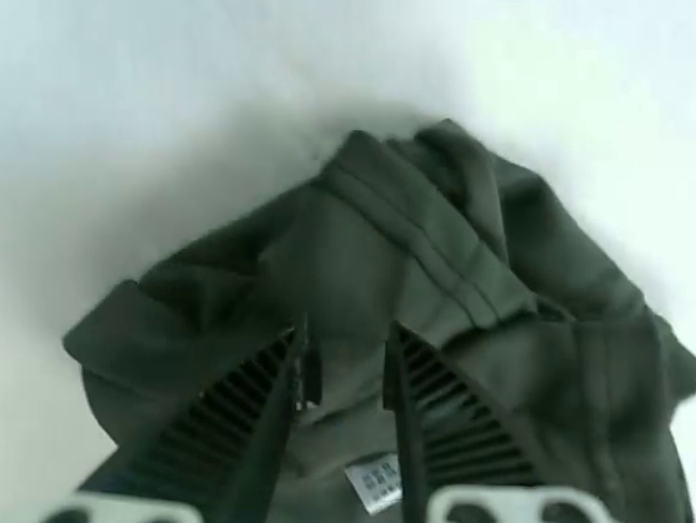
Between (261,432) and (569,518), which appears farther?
(261,432)

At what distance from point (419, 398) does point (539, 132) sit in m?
0.113

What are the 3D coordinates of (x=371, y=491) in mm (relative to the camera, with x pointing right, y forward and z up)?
(7, 158, -64)

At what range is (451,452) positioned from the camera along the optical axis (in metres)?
0.089

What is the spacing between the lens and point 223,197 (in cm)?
17.9

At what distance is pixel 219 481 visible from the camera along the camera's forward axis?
0.279 feet

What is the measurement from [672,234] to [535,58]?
0.251ft

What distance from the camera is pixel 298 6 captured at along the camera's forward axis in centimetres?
16.9

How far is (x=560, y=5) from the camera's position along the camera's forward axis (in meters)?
0.173

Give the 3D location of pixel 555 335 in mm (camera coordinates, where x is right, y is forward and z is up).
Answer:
(59, 161, -21)

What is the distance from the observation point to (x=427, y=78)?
0.576 ft

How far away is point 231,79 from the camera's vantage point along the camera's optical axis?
0.564ft

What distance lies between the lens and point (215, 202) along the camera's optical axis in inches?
7.07

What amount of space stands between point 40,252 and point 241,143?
0.238 feet

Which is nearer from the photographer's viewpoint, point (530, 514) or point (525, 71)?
point (530, 514)

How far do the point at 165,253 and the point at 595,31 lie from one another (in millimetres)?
152

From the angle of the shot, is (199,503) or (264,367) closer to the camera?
(199,503)
